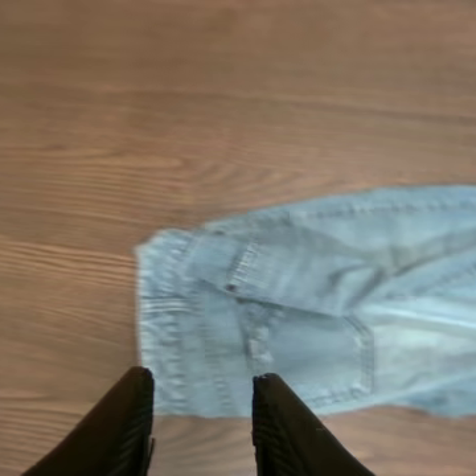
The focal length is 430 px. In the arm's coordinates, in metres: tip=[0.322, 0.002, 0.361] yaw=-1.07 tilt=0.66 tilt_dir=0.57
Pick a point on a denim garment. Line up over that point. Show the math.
Denim garment: at (430, 298)
Spot straight below the gripper: (224, 341)
Offset right in the picture ~ 0.219 m
Offset up in the picture ~ 0.046 m
Picture right, in the arm's axes = (cos(yaw), sin(yaw)) = (cos(-1.07), sin(-1.07)) = (0.480, -0.877)
Picture up, in the arm's axes = (-sin(yaw), cos(yaw)) = (0.877, 0.480)
Move = offset right * picture right + offset up * picture up = 0.219 * (0.480, -0.877) + 0.046 * (0.877, 0.480) = (0.145, -0.170) m
Goal = tip + move = (0.322, 0.002) + (0.145, -0.170) = (0.467, -0.168) m
Length of the move = sqrt(0.145**2 + (-0.170)**2) = 0.223 m
Lined up already (within 0.02 m)? 0.223 >= 0.02, so no
